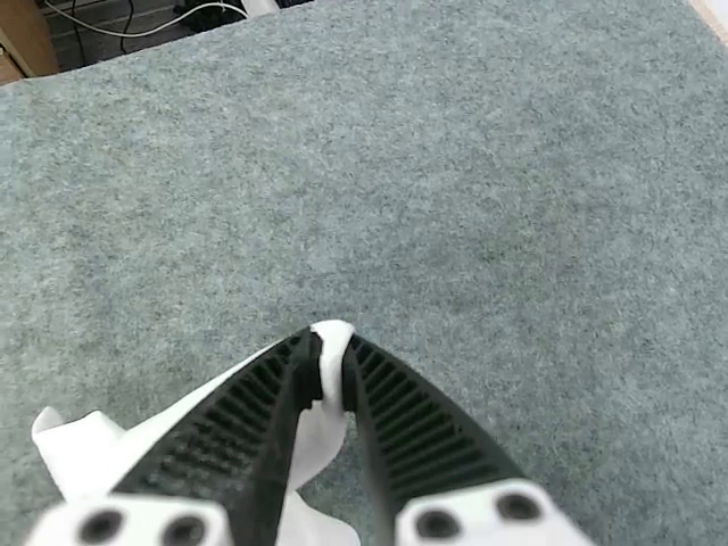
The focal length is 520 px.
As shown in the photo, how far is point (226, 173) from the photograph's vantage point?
0.863 ft

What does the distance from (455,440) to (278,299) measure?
0.159 m

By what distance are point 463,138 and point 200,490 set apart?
236 mm

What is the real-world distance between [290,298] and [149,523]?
0.562 ft

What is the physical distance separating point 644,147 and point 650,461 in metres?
0.158

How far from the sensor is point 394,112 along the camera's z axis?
0.925 ft

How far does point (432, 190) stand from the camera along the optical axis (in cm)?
26.7

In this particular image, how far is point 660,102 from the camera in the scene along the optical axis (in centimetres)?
28.4

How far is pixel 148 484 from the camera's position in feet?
0.272

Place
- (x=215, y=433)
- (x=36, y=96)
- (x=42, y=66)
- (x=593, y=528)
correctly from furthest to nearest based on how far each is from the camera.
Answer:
(x=42, y=66), (x=36, y=96), (x=593, y=528), (x=215, y=433)

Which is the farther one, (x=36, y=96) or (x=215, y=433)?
(x=36, y=96)

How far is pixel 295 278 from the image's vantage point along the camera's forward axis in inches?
9.71

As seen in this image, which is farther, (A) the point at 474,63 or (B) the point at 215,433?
(A) the point at 474,63

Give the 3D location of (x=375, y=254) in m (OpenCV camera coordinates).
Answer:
(0.009, -0.006, 0.253)

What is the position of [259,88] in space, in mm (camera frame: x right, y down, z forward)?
(-53, -96, 282)

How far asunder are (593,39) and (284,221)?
0.686 feet

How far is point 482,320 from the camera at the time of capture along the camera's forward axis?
0.798 ft

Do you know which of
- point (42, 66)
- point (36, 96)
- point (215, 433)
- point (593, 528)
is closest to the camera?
point (215, 433)

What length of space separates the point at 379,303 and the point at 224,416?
0.150 meters

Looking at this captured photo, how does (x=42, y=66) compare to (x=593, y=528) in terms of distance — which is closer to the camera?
(x=593, y=528)

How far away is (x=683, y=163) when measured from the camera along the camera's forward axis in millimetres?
268

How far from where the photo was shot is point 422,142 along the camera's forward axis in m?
0.276

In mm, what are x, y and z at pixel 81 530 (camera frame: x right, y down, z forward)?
(-39, 37, 72)
